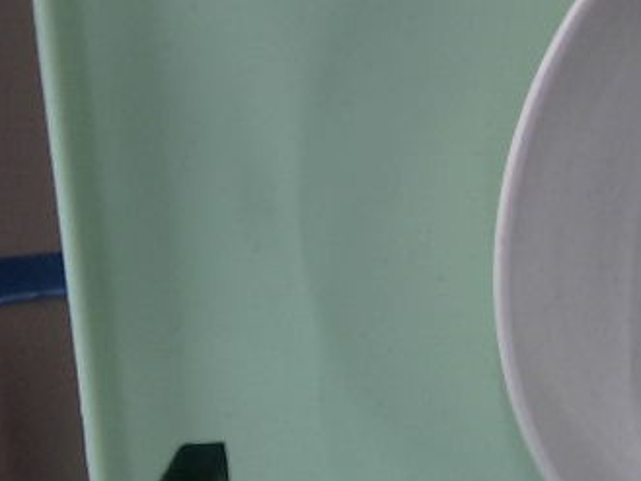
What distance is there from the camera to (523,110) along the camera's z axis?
194 millimetres

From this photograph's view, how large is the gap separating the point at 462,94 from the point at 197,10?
0.199 feet

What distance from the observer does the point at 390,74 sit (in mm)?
204

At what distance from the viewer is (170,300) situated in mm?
205

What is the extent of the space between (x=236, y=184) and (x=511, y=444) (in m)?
0.10

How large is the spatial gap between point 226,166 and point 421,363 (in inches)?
2.58

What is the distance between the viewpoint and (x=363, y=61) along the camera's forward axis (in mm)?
202

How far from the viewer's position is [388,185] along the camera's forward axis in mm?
208

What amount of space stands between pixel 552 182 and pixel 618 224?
0.02 m

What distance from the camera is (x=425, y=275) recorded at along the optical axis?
21.4 cm

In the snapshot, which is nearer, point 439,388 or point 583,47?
point 583,47

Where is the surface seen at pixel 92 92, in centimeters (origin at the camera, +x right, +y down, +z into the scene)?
(-4.6, -3.0, 19.4)

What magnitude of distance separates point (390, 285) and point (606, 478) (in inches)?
3.03

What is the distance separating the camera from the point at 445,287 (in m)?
0.21

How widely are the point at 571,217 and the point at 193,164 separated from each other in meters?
0.09

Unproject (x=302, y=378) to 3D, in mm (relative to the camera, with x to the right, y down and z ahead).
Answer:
(-4, 32, 213)

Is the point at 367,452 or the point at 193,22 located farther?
the point at 367,452

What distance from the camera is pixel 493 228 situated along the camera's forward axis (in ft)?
0.70

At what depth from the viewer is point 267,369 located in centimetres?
21.1

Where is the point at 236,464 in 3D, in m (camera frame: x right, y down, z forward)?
(-0.019, 0.052, 0.214)

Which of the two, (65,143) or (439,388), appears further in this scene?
(439,388)
